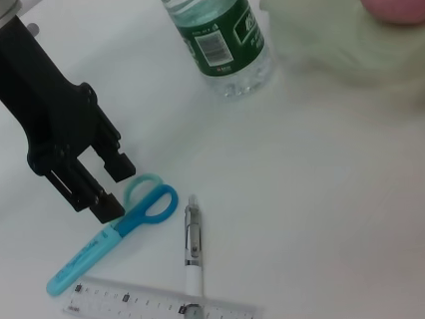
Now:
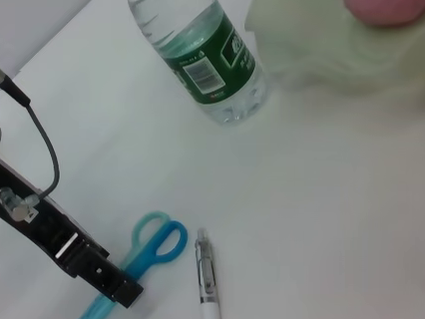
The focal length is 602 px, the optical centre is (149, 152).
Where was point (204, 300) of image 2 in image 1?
[189, 263]
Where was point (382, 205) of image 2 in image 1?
[369, 195]
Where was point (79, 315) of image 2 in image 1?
[64, 263]
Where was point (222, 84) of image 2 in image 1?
[231, 59]
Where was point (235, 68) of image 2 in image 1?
[245, 45]
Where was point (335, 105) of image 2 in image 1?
[336, 93]
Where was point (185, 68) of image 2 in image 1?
[196, 38]
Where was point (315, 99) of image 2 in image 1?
[318, 85]
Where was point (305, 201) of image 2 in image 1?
[296, 182]
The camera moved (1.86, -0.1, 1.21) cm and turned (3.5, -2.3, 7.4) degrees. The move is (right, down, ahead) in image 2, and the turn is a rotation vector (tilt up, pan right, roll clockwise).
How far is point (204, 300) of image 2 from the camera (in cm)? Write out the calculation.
In image 1: (189, 263)
Lens distortion: small
With the camera's turn undone = (189, 263) rotated by (-3.5, 2.3, -7.4) degrees = (231, 294)
Parallax in x = 231 - 204 = 27 px
Pixels from centre = 231 - 149 = 82 px
Depth = (focal length · move right - pixels from centre · move ahead) / parallax = (602 · 1.86 - 82 · 1.21) / 27 = (1119.72 - 99.22) / 27 = 1020.5 / 27 = 37.8 cm
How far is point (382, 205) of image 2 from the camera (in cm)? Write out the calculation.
In image 1: (369, 195)
Lens distortion: small
With the camera's turn undone = (369, 195) rotated by (-3.5, 2.3, -7.4) degrees = (404, 202)
Parallax in x = 404 - 382 = 22 px
Pixels from centre = 404 - 149 = 255 px
Depth = (focal length · move right - pixels from centre · move ahead) / parallax = (602 · 1.86 - 255 · 1.21) / 22 = (1119.72 - 308.55) / 22 = 811.17 / 22 = 36.9 cm
